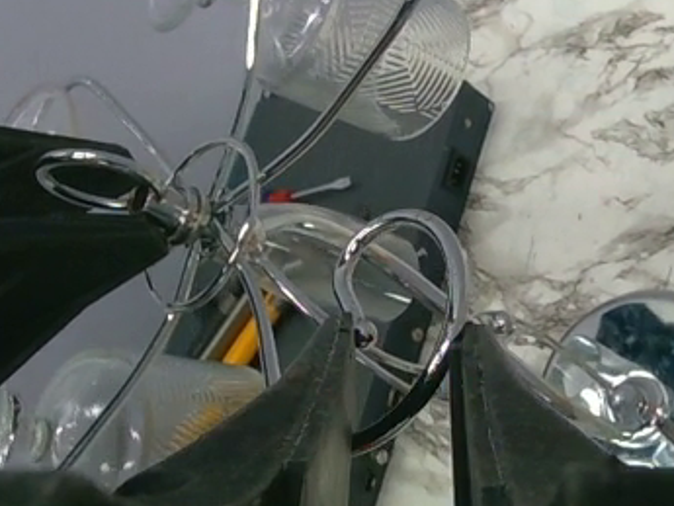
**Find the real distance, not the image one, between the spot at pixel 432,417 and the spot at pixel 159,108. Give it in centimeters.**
45.7 cm

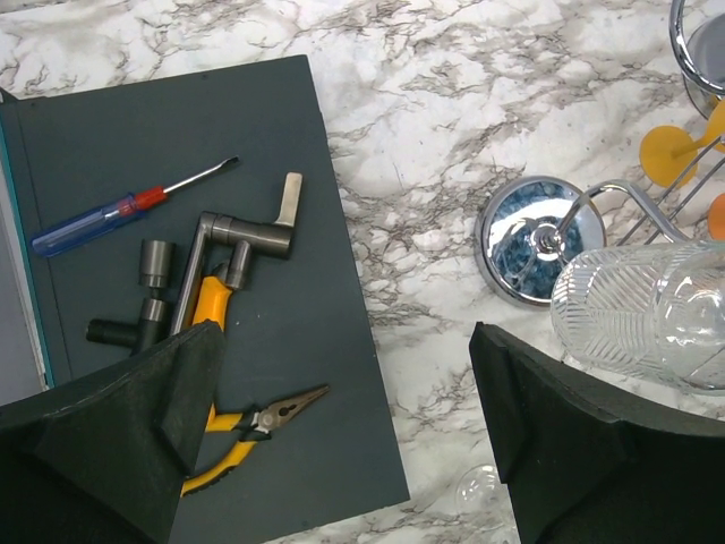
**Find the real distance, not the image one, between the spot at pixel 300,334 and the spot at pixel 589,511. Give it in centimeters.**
35.4 cm

